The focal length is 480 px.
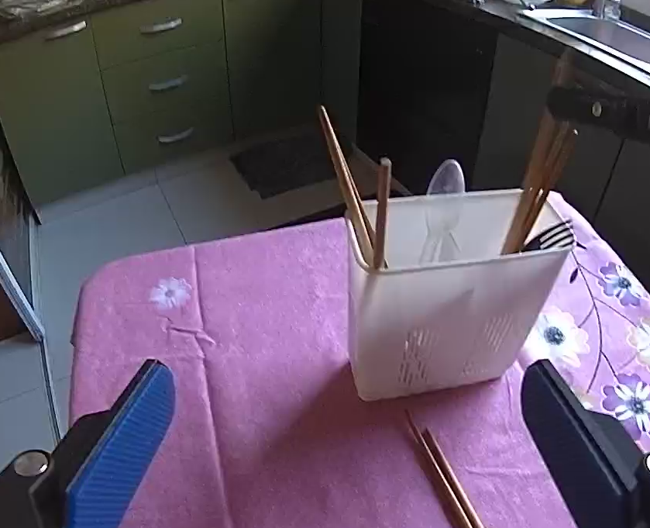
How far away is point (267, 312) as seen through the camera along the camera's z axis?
446mm

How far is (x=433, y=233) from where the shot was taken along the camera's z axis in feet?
1.048

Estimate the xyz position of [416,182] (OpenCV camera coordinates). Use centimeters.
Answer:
(31.3, -27.8, 159.8)

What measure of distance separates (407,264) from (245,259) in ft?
0.731

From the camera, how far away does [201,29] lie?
1.513 metres

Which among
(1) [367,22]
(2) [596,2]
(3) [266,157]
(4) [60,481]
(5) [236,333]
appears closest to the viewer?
(4) [60,481]

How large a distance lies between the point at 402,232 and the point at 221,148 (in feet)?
5.860

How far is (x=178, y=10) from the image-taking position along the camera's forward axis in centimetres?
142.5

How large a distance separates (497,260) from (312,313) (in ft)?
0.707

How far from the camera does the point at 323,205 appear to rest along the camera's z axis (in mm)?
1738

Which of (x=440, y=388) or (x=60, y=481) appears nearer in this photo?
(x=60, y=481)

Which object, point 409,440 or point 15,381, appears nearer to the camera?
point 409,440

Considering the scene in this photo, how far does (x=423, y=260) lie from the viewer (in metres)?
0.327

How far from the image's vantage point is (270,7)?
1580 millimetres

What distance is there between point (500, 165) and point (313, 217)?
715 millimetres

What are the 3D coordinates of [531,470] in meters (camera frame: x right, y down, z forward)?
(0.160, 0.164, 0.324)

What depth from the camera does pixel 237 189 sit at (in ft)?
5.966

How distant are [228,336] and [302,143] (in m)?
1.663

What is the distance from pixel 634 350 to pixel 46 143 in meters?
1.794

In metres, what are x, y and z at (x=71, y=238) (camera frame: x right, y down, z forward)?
(-0.958, -0.086, 1.619)

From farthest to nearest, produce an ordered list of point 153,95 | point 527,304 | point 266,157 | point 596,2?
point 266,157 > point 153,95 > point 596,2 > point 527,304

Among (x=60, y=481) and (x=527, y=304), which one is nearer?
(x=60, y=481)

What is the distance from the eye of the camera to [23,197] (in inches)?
62.86
